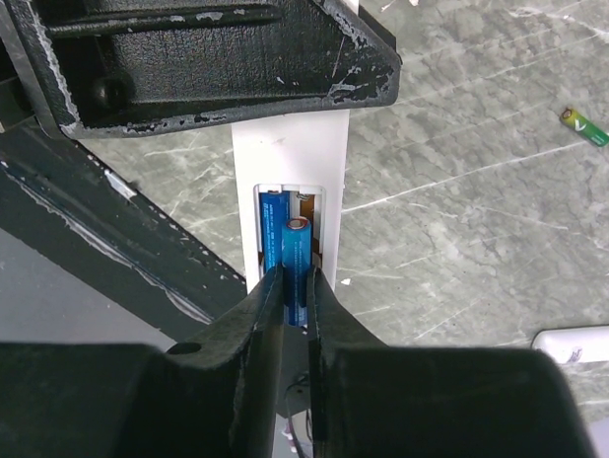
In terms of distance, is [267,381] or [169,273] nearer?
[267,381]

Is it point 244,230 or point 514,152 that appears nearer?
point 244,230

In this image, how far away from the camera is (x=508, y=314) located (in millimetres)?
410

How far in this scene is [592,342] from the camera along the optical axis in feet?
1.347

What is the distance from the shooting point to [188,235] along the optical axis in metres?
0.355

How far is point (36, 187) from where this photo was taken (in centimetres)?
32.5

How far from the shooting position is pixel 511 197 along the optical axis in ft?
1.093

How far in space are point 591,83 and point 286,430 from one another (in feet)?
1.682

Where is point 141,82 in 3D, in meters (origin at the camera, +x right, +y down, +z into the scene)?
(-0.041, -0.036, 0.096)

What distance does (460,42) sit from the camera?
266 millimetres

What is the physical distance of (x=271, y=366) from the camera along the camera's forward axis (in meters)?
0.100

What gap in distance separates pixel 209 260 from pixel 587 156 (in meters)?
0.340

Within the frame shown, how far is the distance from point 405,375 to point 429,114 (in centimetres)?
29.3

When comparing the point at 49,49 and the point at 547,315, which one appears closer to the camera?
the point at 49,49

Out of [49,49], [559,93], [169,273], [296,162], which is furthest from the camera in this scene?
[169,273]

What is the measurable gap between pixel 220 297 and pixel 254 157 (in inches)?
11.77

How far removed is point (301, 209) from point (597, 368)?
515mm

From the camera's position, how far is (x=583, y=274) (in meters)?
0.381

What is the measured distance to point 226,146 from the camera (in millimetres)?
309

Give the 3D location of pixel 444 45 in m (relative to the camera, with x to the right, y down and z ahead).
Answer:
(0.098, -0.128, 0.267)

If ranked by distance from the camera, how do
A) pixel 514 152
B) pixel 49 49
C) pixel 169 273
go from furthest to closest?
pixel 169 273
pixel 514 152
pixel 49 49

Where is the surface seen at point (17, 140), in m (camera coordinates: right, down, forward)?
(-0.226, -0.069, 0.304)

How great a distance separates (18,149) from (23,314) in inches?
7.69
